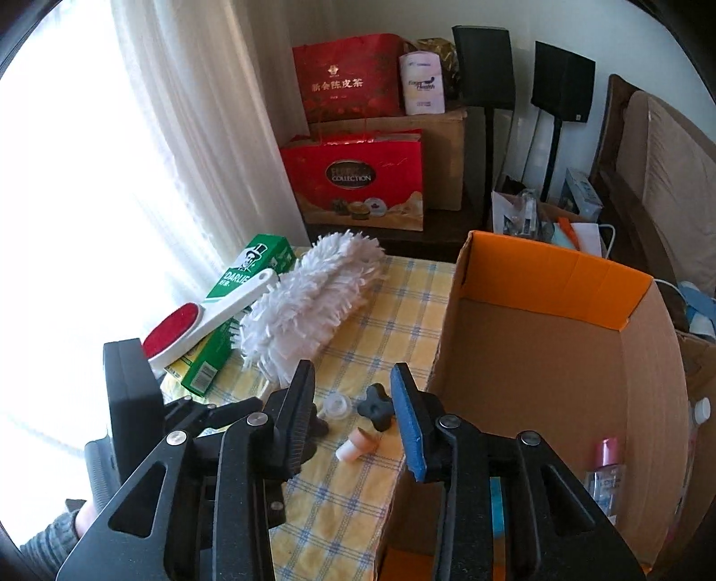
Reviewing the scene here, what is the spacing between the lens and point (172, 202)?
0.34 m

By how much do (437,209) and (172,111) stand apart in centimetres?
64.4

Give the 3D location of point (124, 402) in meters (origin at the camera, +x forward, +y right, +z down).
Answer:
(0.079, -0.093, 0.043)

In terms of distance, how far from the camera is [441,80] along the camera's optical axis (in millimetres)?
449

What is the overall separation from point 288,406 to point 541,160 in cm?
104.8

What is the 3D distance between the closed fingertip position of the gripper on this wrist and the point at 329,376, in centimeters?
15.2

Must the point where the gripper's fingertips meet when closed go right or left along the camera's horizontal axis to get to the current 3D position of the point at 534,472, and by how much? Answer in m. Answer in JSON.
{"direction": "right", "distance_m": 0.048}

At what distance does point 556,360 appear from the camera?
225 millimetres

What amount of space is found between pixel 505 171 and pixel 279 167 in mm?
779

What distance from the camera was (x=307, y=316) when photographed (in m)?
0.27

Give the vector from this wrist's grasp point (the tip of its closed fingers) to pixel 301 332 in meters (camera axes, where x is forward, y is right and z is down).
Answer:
(0.130, -0.047, -0.003)

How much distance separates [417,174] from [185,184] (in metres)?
0.44

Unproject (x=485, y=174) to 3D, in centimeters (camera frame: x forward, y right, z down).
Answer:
(72.2, 42.0, -38.3)

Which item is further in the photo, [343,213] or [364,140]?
[343,213]

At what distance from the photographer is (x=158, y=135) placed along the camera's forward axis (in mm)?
249

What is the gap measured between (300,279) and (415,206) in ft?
1.37

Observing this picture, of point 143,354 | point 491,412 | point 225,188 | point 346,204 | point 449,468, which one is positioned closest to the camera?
point 449,468

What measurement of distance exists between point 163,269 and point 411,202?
54.1cm

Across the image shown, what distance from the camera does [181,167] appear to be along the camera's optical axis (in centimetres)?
29.9

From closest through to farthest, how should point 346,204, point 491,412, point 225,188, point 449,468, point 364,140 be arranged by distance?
point 449,468
point 491,412
point 225,188
point 364,140
point 346,204

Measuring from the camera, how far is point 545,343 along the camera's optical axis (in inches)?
9.45

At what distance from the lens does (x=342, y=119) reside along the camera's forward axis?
54.1 cm

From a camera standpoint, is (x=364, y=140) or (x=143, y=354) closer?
(x=143, y=354)

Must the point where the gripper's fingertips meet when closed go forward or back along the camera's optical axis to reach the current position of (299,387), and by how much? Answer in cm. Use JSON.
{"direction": "back", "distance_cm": 2.9}

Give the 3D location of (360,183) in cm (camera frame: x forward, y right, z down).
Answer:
(58.4, 2.4, -25.6)

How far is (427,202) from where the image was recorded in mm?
675
